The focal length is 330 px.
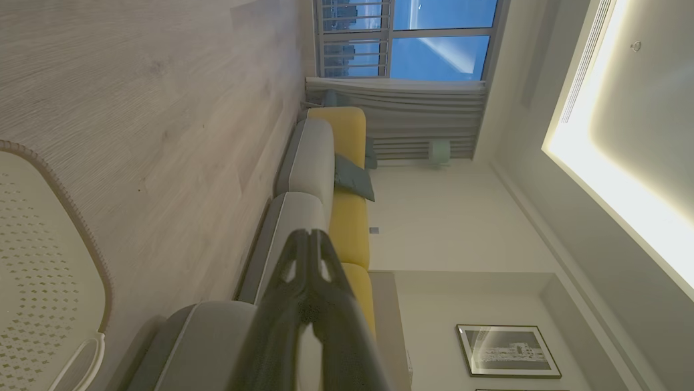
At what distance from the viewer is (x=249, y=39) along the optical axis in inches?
65.80

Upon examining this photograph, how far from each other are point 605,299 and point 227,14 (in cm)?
337.9

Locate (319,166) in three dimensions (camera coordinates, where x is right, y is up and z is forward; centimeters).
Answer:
(-20.4, 20.9, 234.6)

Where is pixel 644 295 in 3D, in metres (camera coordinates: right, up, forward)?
(2.148, -0.725, 2.457)

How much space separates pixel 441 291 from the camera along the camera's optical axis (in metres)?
3.034

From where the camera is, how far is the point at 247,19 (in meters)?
1.624

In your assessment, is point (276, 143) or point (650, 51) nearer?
point (276, 143)

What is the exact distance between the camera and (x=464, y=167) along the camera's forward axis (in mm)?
4405

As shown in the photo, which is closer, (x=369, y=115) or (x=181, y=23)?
(x=181, y=23)

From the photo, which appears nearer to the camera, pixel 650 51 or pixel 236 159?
pixel 236 159

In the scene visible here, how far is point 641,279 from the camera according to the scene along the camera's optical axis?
2.483 meters

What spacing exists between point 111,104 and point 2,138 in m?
0.257

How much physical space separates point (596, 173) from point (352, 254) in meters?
2.412

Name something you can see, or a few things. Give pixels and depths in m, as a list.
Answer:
- cushion [353, 177]: 3.191 m

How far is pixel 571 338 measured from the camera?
2710 millimetres

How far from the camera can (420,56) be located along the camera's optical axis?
4237 millimetres

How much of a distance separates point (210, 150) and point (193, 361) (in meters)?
0.755

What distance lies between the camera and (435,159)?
4254mm
